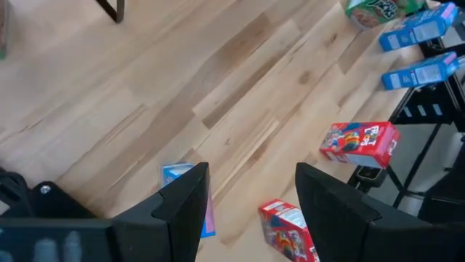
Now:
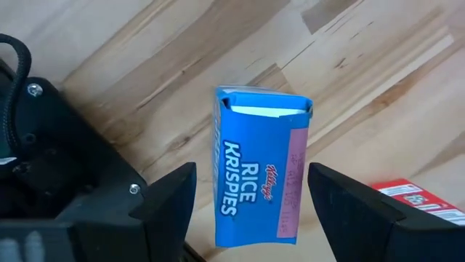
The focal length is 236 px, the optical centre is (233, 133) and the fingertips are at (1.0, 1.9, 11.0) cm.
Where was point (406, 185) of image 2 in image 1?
[277, 202]
